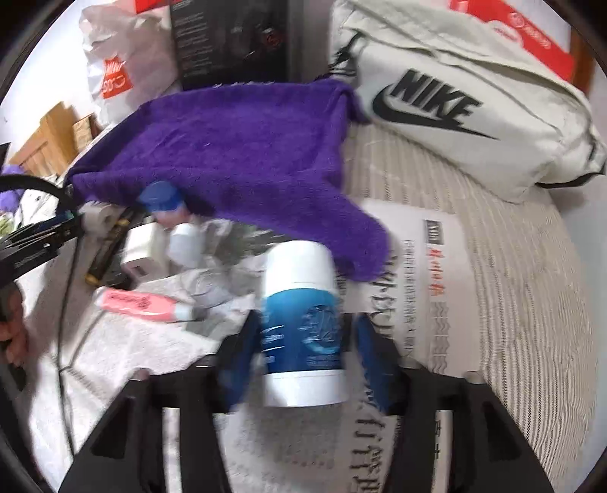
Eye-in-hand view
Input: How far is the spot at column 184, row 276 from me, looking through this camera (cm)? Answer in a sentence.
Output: The spot at column 184, row 276 has a depth from the camera of 13.5 centimeters.
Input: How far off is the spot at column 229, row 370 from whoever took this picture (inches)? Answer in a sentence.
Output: The camera is separated from the spot at column 229, row 370 by 2.9 inches.
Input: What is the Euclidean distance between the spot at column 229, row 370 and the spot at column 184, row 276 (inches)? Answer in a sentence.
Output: The spot at column 229, row 370 and the spot at column 184, row 276 sit about 3.4 inches from each other.
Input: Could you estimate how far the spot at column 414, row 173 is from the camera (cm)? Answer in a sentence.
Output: The camera sees the spot at column 414, row 173 at a depth of 20.0 centimeters.
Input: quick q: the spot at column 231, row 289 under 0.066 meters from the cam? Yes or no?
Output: no
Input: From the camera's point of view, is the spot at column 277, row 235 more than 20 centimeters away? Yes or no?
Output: no
